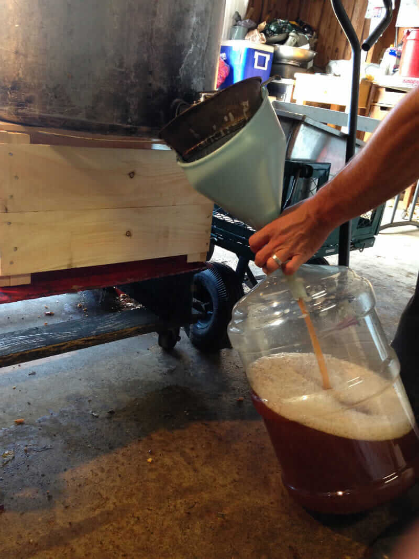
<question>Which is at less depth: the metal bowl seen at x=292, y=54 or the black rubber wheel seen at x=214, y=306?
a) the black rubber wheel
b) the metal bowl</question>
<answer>a</answer>
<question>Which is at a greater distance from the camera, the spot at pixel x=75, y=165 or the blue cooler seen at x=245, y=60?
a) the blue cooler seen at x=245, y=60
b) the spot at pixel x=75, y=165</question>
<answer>a</answer>
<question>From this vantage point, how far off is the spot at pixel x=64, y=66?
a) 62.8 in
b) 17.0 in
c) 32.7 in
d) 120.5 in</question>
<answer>a</answer>
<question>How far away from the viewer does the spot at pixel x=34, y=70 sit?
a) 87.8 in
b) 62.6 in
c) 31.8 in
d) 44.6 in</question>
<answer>b</answer>
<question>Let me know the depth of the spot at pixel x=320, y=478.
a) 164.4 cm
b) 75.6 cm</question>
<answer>a</answer>
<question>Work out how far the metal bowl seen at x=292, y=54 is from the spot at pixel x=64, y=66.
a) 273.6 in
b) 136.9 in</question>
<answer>b</answer>
